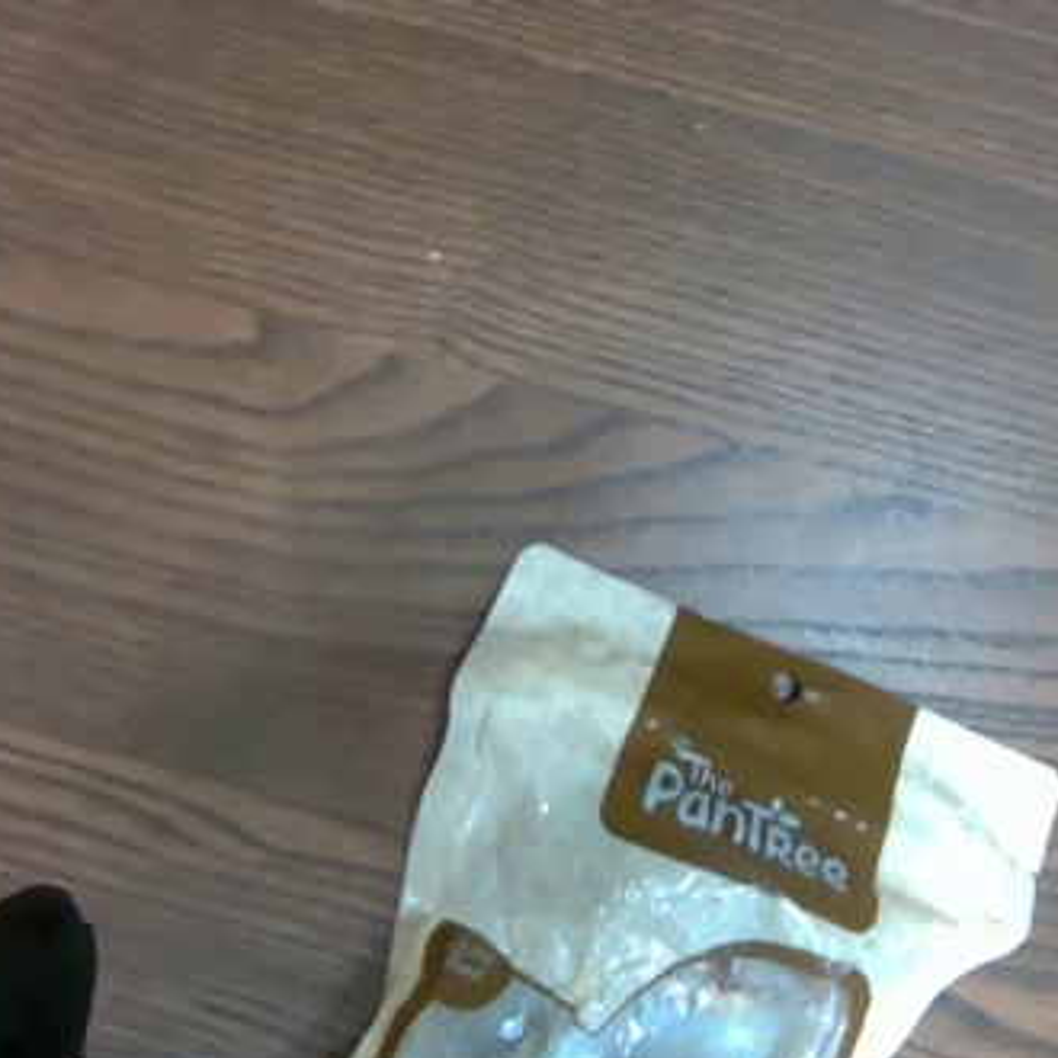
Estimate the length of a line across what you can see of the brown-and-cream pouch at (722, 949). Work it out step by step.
Real size ≈ 13.5 cm
Endpoints: (411, 846), (918, 1015)
Size in pixels = √((918 - 411)² + (1015 - 846)²) = 534 px
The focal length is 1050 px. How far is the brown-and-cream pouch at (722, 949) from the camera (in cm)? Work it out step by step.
Depth = focal length · real size / size in pixels = 1050 · 13.5 / 534 = 26.5 cm
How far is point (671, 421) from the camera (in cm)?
28.5
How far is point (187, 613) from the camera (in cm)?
27.7
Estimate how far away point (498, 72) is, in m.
0.292
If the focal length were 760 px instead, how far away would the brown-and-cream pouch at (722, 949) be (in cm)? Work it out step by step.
Depth = focal length · real size / size in pixels = 760 · 13.5 / 534 = 19.2 cm
